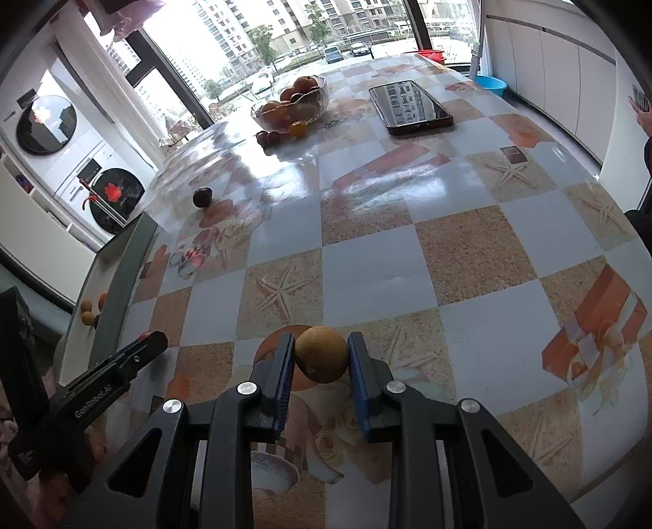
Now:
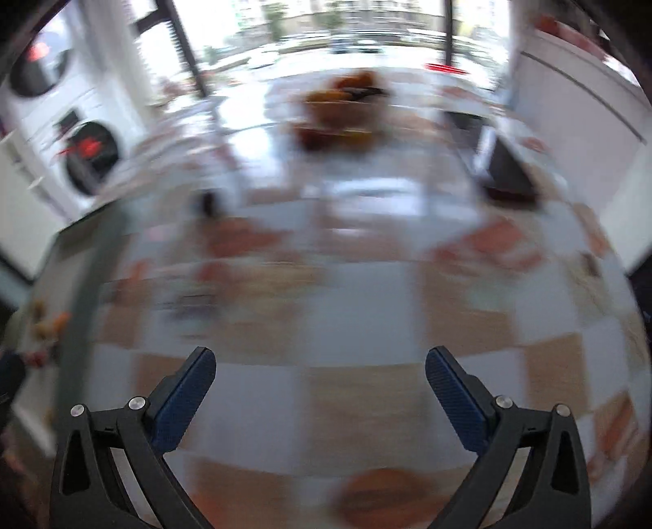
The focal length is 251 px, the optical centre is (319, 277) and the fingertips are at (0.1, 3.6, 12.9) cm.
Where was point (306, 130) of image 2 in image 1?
[268, 134]
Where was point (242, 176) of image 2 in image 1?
[227, 177]
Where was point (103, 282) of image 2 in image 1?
[135, 268]
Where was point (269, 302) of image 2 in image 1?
[231, 240]
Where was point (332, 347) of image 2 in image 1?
[262, 253]
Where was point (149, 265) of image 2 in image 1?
[166, 247]
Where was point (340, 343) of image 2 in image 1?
[267, 249]
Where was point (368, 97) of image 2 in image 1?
[304, 98]
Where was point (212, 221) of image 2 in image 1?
[204, 209]
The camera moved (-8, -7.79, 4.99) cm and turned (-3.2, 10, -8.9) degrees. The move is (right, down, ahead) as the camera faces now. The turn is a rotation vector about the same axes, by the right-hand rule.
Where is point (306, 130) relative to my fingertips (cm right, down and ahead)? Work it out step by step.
In image 1: (268, 134)
Lens distortion: too large to triangulate
Estimated depth ≈ 23.0 cm
Right of the camera ≈ -1.3 cm
Down from the camera ≈ -15.5 cm
Offset = (right, down, depth) - fingertips = (-1.3, -15.5, 23.0) - (0.1, 3.6, 12.9) = (-1.4, -19.1, 10.1) cm
If I closed now, would that point be between the fingertips? no
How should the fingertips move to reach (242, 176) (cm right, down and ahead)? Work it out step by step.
In image 1: (227, 177)
Lens distortion: too large to triangulate
Estimated depth ≈ 23.0 cm
Right of the camera ≈ -7.8 cm
Down from the camera ≈ -10.2 cm
Offset = (right, down, depth) - fingertips = (-7.8, -10.2, 23.0) - (0.1, 3.6, 12.9) = (-7.9, -13.8, 10.1) cm
If I closed now, would that point be between the fingertips? no
